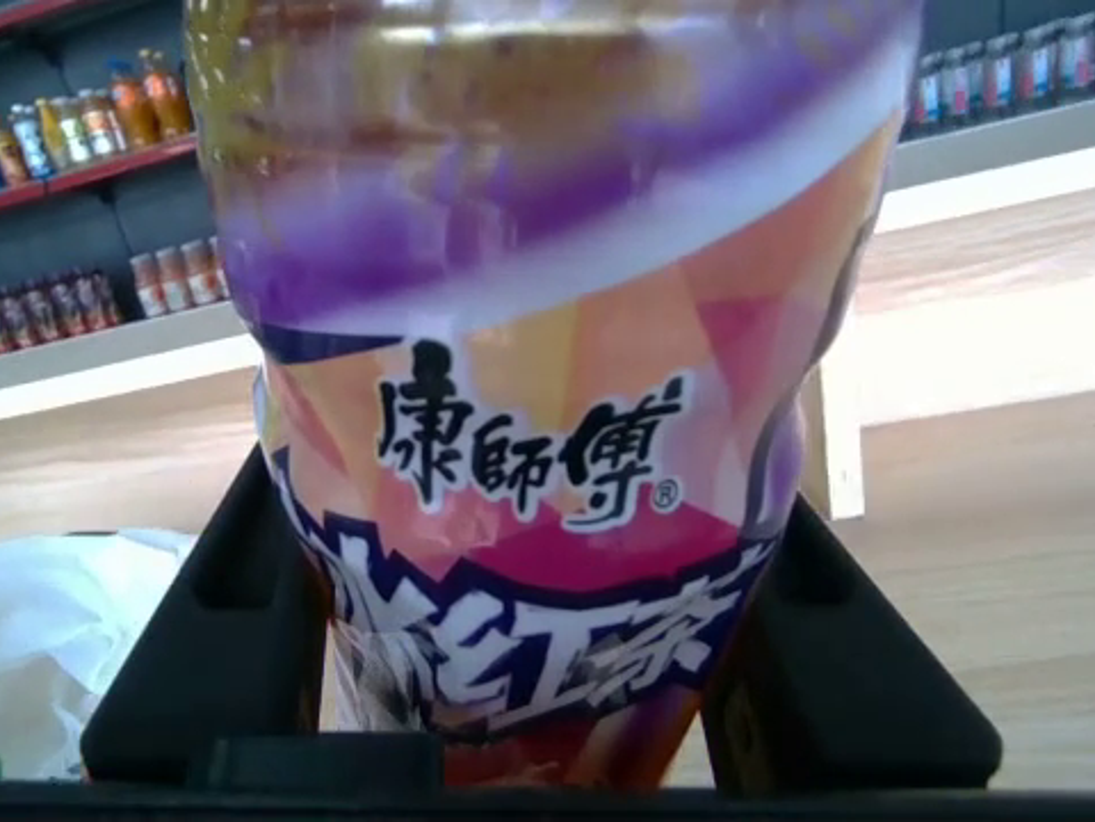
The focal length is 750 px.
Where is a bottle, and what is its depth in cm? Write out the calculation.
Position in the image: (163, 87)
Edge pixels: (150, 51), (178, 135)
Span in the image = sqrt((178 - 150)^2 + (135 - 51)^2) = 89 px
True span ≈ 23.5 cm
Distance from the camera = focal length * true span / span in the image = 750 * 23.5 / 89 = 198.0 cm
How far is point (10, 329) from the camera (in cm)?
211.0
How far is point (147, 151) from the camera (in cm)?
194.9
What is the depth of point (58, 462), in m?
0.62
